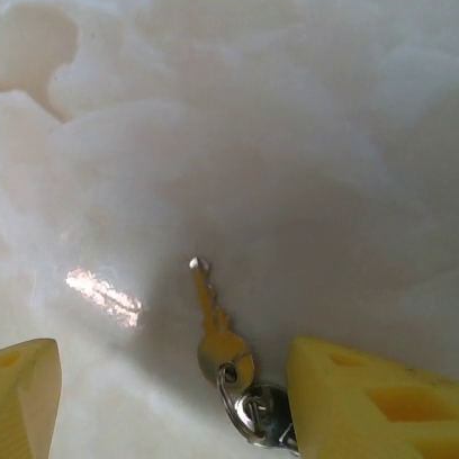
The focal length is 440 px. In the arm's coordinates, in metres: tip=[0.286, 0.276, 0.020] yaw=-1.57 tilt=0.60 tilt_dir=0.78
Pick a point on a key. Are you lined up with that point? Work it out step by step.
Key: pixel (222, 347)
Going straight down, the gripper lands at: (192, 344)
Gap right in the image ≈ 0.007 m
Gap up in the image ≈ 0.001 m
Image right, in the arm's axes = (cos(yaw), sin(yaw)) = (cos(-1.57), sin(-1.57)) = (0.001, -1.000)
Image up, in the arm's axes = (-sin(yaw), cos(yaw)) = (1.000, 0.001)
Move = gap right × image right + gap up × image up = 0.007 × (0.001, -1.000) + 0.001 × (1.000, 0.001) = (0.001, -0.007) m
Target = tip + move = (0.286, 0.276) + (0.001, -0.007) = (0.287, 0.269) m
Distance to move = √(0.001² + (-0.007)²) = 0.007 m
Lined up (within 0.02 m)? 0.007 < 0.02, so yes
